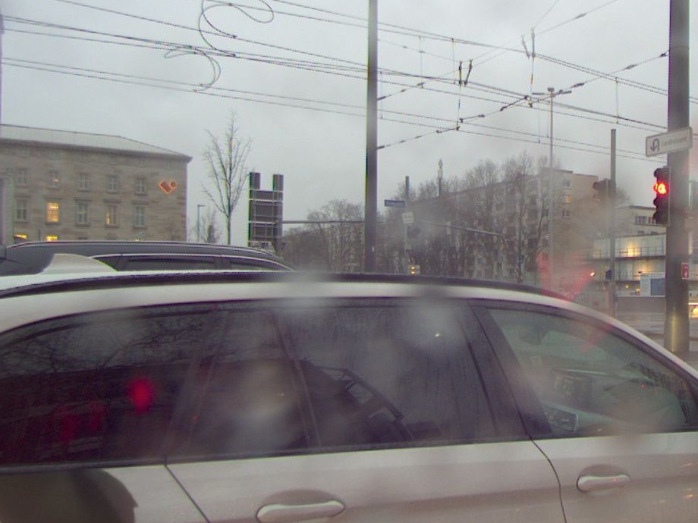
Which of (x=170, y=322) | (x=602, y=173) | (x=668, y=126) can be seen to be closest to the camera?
(x=170, y=322)

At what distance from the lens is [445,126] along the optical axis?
23022mm

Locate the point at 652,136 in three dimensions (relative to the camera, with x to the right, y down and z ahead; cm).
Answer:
(607, -240, 1434)

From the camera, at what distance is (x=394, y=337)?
2317 mm

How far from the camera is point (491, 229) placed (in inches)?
2052

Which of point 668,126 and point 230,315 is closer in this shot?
point 230,315

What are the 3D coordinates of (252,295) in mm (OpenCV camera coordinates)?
(-261, 92, 2112)

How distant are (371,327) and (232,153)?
68.3 ft

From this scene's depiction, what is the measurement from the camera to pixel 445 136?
75.8 feet

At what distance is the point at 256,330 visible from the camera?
214cm

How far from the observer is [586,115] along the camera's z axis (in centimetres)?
1450

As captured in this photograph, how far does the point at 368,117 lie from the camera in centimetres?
2315

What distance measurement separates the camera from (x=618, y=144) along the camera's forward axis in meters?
14.5

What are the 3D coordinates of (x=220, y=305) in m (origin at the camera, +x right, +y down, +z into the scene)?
(-0.34, 0.12, 2.10)

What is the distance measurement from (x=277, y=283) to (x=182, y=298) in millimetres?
276

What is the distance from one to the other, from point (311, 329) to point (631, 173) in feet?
45.0

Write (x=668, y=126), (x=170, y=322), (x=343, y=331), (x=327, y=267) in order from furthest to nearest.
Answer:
(x=668, y=126)
(x=327, y=267)
(x=343, y=331)
(x=170, y=322)

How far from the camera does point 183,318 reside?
2.06 meters

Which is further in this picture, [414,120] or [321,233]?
[414,120]

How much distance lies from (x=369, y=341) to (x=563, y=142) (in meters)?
13.4

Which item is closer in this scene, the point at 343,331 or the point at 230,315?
the point at 230,315

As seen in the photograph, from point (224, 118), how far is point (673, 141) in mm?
13341

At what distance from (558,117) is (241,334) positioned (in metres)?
13.7
